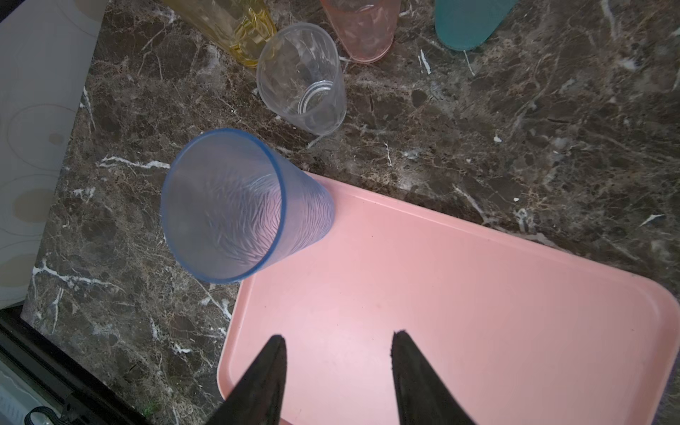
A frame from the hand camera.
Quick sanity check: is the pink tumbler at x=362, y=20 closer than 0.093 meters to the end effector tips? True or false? false
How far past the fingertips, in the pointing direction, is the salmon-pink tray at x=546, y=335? approximately 8.0 centimeters
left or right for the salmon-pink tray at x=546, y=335 right
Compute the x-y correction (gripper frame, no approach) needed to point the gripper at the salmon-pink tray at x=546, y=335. 18.8 centimeters right and 10.3 centimeters down
